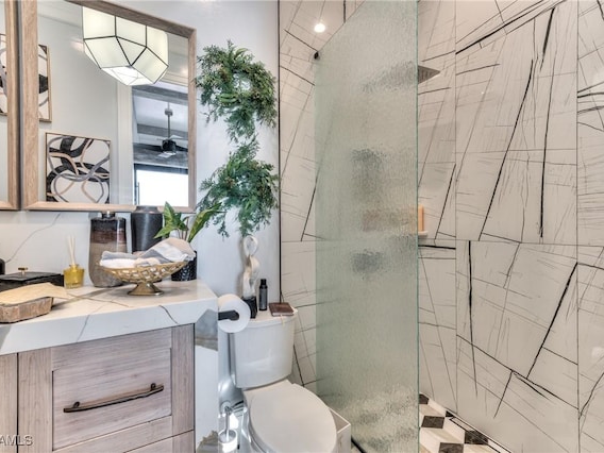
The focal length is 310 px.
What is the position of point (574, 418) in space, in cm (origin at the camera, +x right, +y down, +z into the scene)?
(112, 79, 129)

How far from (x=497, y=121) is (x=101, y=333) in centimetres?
188

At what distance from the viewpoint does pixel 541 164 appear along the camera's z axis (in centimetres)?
141

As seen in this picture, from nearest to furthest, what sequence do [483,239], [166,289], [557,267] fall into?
[166,289] < [557,267] < [483,239]

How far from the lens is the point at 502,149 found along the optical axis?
5.14ft

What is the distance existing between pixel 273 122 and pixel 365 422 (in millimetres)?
1636

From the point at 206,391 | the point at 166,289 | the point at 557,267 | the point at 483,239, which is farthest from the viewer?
the point at 483,239

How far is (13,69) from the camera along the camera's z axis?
3.81 ft

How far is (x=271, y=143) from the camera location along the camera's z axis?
1.82 meters

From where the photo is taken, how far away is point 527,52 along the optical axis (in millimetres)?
1452

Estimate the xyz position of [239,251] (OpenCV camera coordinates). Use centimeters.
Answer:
(-34, 14, 172)

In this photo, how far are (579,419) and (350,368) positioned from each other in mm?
934

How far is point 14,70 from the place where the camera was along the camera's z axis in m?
1.16

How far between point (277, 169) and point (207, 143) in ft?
1.38

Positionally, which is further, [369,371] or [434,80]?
[434,80]

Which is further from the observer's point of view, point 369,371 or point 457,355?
point 457,355

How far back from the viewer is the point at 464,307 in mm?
1781

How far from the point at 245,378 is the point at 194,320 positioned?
2.10ft

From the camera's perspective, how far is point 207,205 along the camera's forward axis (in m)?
1.60

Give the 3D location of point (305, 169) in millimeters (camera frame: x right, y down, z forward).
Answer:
(21, -345, 1895)

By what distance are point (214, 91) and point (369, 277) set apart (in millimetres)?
1207

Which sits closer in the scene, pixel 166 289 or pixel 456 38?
pixel 166 289

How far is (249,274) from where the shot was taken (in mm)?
1558
